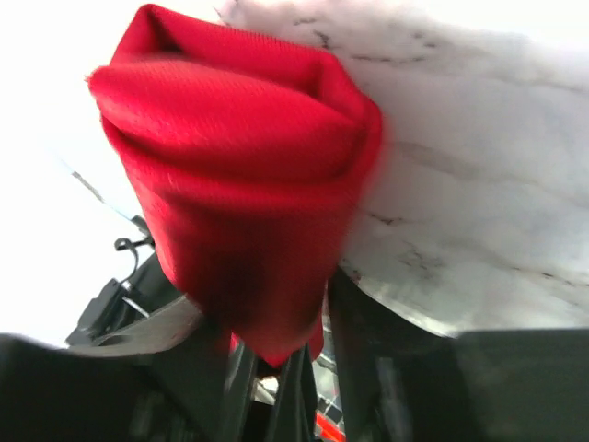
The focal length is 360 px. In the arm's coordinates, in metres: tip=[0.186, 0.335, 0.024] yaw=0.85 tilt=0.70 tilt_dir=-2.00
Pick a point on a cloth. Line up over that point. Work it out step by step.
Cloth: at (244, 135)
Where the gripper would land: (303, 246)
Offset right in the picture ≈ 0.008 m, after correcting for the viewing angle (in raw pixels, the point is left of the landing spot)
Offset up in the picture ≈ 0.096 m
Picture right, in the arm's axes = (cos(yaw), sin(yaw)) = (cos(0.85), sin(0.85)) = (0.660, 0.751)
Picture up, in the arm's axes = (-sin(yaw), cos(yaw)) = (-0.751, 0.660)
Move = offset right × picture right + offset up × picture up = 0.008 × (0.660, 0.751) + 0.096 × (-0.751, 0.660) = (-0.067, 0.069) m
New position = tip + move = (0.186, 0.335) + (-0.067, 0.069) = (0.119, 0.404) m
Length of the move = √((-0.067)² + 0.069²) = 0.096 m
Lined up already (within 0.02 m)? 0.096 ≥ 0.02, so no
